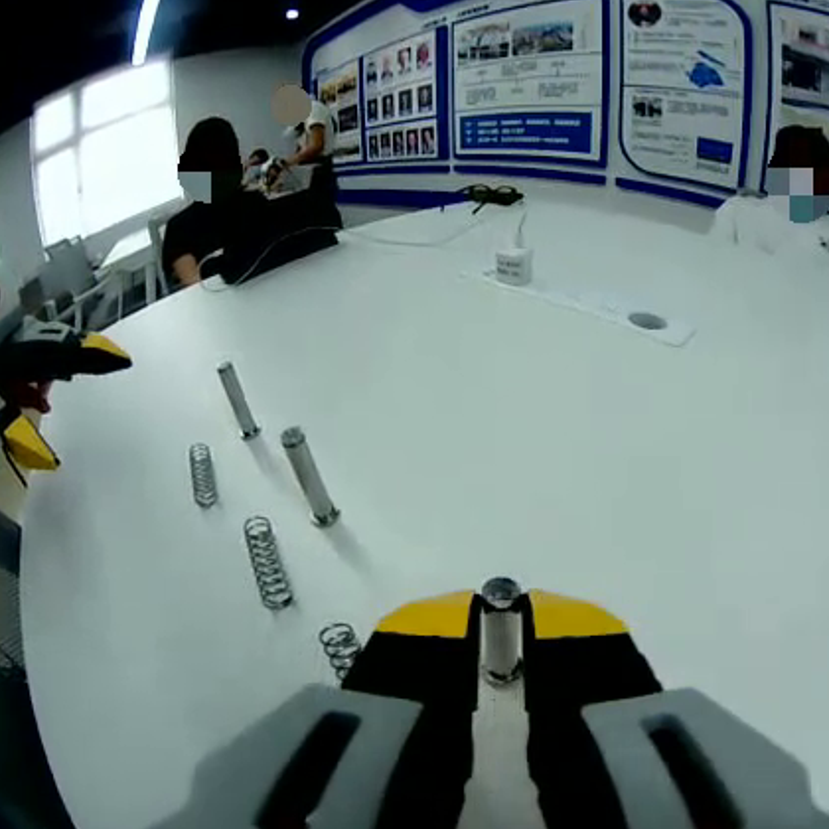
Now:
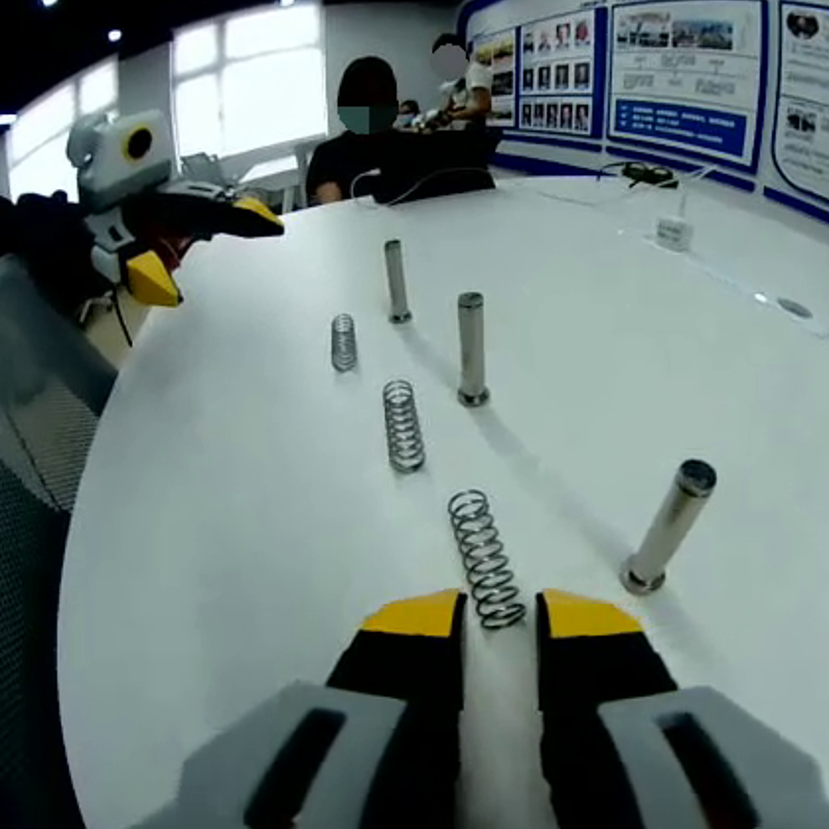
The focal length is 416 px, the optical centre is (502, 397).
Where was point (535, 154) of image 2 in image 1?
[386, 185]
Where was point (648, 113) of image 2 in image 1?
[493, 126]
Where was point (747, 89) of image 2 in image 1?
[590, 86]
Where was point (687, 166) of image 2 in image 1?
[536, 172]
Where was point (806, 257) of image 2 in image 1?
[660, 252]
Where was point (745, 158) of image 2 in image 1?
[593, 154]
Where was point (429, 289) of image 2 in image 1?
[274, 389]
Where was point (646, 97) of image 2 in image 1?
[490, 110]
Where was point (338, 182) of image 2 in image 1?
[193, 254]
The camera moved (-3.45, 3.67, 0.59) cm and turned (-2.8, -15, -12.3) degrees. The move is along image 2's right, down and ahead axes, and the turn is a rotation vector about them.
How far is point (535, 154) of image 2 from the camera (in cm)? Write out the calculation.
In image 1: (386, 185)
Lens distortion: too large to triangulate
Depth ≈ 320.8 cm
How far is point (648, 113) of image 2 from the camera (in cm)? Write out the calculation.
In image 1: (493, 126)
Lens distortion: too large to triangulate
Depth ≈ 205.9 cm
